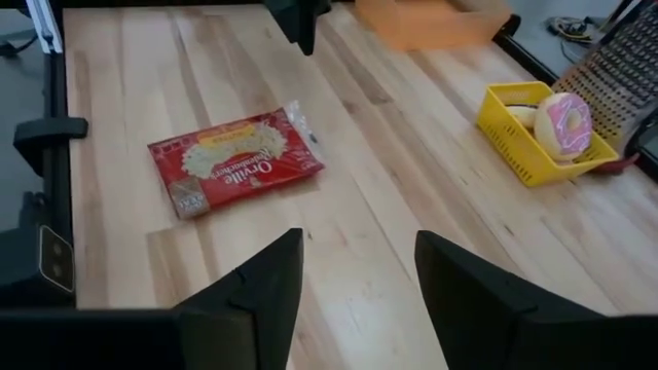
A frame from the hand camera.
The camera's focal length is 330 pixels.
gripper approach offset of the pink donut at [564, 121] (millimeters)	297
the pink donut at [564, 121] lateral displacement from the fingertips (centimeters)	26.7 right
